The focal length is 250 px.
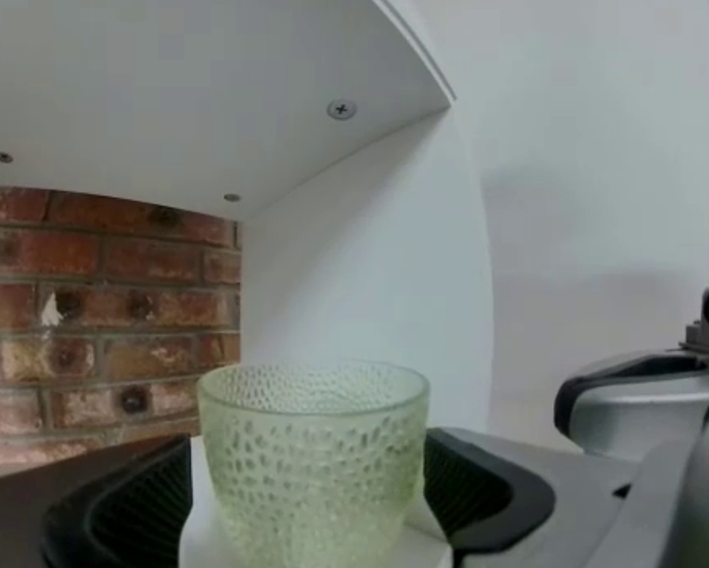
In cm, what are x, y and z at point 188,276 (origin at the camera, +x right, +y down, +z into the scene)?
(-21.1, -1.5, 27.5)

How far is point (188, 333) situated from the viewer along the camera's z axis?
265mm

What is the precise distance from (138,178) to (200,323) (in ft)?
0.644

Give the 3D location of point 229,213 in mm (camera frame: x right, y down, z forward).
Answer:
(-124, -76, 229)

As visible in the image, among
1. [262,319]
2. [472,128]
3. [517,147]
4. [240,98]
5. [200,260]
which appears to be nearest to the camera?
[240,98]

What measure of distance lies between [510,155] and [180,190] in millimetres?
510

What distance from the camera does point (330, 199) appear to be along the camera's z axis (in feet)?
0.556

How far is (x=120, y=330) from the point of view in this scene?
0.659 ft

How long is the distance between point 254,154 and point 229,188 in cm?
5.2

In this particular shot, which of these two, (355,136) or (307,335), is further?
(307,335)

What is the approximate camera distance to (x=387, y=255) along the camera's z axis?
0.142 m

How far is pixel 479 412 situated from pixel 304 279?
0.461 feet

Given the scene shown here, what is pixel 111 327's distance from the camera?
194mm

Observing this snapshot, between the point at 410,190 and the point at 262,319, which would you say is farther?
the point at 262,319

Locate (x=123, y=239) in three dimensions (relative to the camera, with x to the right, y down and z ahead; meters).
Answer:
(-0.263, -0.063, 0.214)

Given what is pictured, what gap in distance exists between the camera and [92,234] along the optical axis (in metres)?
0.186

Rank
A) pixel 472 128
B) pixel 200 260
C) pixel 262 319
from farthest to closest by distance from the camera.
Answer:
pixel 472 128
pixel 200 260
pixel 262 319

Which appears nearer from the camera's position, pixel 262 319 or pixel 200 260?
pixel 262 319

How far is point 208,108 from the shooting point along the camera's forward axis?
10.6 cm

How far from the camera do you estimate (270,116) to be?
0.401 feet

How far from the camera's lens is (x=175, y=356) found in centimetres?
24.7

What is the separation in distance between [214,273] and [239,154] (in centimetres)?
20.6

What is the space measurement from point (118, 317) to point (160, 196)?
15.1 cm
